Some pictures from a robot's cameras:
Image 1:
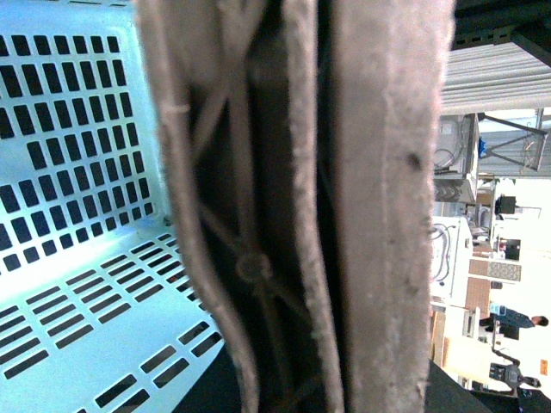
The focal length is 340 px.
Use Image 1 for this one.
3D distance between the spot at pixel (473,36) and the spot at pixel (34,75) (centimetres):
71.8
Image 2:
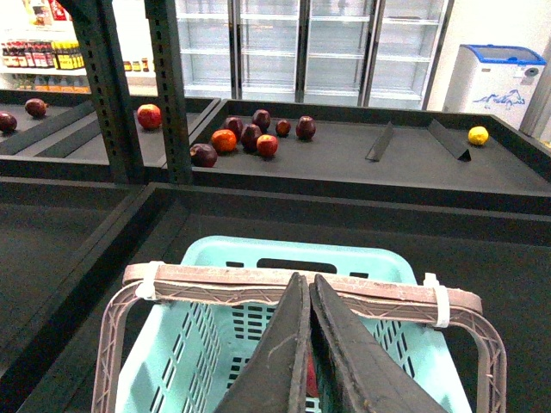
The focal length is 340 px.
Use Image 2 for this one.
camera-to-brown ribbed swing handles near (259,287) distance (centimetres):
24.2
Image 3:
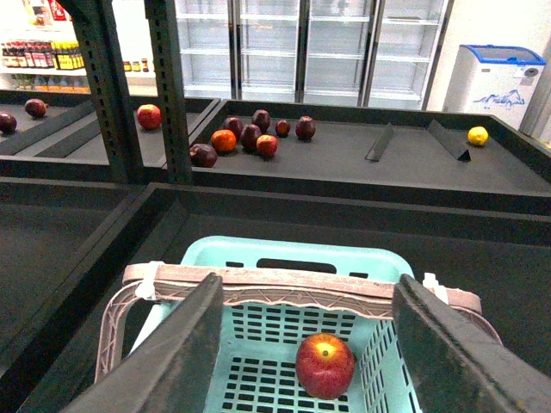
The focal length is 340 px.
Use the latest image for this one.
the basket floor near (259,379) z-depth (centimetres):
49.5
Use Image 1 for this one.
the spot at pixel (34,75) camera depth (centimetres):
11.5
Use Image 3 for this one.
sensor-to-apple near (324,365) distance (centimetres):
44.0
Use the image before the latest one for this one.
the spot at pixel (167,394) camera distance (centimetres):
34.6
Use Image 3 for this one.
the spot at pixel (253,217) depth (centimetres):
85.2
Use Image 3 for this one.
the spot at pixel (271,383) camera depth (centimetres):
49.1
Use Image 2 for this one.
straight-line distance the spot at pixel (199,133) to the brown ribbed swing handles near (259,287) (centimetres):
104.1
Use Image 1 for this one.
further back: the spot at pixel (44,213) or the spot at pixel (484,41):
spot at pixel (484,41)
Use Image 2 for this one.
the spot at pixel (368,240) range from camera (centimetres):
79.2
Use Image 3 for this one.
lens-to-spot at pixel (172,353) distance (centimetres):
6.6
